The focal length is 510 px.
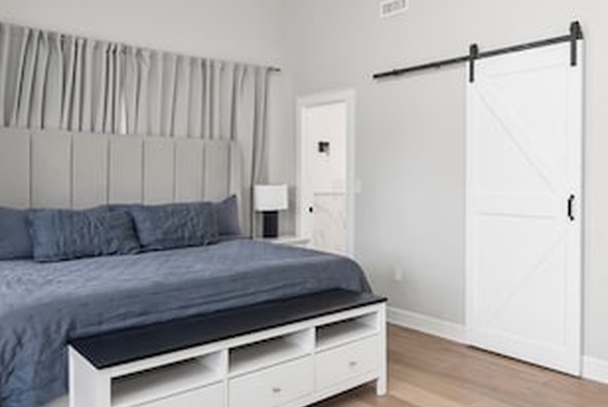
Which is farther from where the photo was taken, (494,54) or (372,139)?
(372,139)

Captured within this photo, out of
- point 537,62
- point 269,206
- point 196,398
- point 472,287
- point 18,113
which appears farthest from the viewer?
point 269,206

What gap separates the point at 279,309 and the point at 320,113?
14.3 ft

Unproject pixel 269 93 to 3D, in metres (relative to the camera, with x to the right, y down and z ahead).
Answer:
(-0.30, -1.14, 5.43)

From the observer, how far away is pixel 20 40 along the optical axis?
14.1 feet

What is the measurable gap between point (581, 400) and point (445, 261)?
1.48 metres

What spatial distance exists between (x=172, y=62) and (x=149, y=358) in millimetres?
3308

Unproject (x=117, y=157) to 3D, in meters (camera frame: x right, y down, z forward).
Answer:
(-1.42, -0.39, 4.59)

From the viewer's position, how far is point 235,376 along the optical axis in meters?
2.44

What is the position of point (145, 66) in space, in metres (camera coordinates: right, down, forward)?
(-1.29, -1.20, 4.77)

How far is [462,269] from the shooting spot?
3.73 metres

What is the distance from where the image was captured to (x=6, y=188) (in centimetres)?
420

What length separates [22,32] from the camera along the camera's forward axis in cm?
429

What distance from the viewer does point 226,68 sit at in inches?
202

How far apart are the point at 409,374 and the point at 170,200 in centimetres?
263

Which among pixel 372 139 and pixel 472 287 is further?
pixel 372 139

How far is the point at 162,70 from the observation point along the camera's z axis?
487cm

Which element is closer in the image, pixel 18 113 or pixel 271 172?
pixel 18 113

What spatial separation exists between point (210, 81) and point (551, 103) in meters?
3.23

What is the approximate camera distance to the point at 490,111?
133 inches

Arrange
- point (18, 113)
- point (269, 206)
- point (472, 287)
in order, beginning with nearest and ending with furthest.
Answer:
point (472, 287) < point (18, 113) < point (269, 206)

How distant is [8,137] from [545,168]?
376 centimetres

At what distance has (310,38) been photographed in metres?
5.15
